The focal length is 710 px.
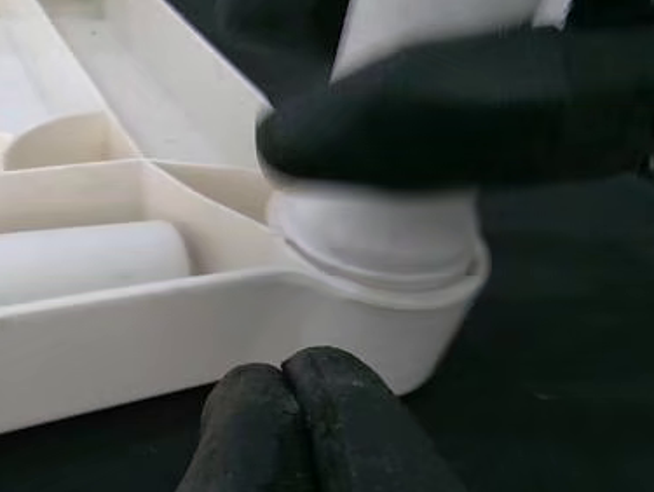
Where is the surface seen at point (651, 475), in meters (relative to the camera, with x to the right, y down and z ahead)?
(0.088, 0.063, 0.201)

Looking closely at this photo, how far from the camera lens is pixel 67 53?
9.41 inches

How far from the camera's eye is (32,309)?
0.446 ft

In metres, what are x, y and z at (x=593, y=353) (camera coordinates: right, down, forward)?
(0.085, 0.035, 0.240)

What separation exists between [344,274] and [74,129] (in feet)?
0.32

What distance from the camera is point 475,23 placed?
0.13 meters

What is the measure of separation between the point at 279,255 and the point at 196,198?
3.0cm

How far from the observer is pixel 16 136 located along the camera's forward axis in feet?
0.63

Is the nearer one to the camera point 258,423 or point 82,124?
point 258,423

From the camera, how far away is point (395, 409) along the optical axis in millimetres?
78

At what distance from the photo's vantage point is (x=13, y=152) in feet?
0.62

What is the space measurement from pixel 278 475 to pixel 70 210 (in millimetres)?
142

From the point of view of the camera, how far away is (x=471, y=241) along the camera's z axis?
178 mm

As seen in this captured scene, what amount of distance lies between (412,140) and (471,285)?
70mm

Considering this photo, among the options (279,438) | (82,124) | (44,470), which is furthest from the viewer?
(82,124)

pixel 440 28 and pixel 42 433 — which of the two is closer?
pixel 440 28

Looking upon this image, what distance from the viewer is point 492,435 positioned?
200 mm

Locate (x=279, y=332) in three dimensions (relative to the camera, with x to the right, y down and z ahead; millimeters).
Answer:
(-12, 21, 173)

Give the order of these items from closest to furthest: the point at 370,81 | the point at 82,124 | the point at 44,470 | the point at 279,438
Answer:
the point at 279,438, the point at 370,81, the point at 44,470, the point at 82,124

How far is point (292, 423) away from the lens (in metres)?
0.07

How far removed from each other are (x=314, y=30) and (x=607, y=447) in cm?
13.8

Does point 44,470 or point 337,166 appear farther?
point 44,470

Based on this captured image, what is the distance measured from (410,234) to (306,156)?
0.160ft
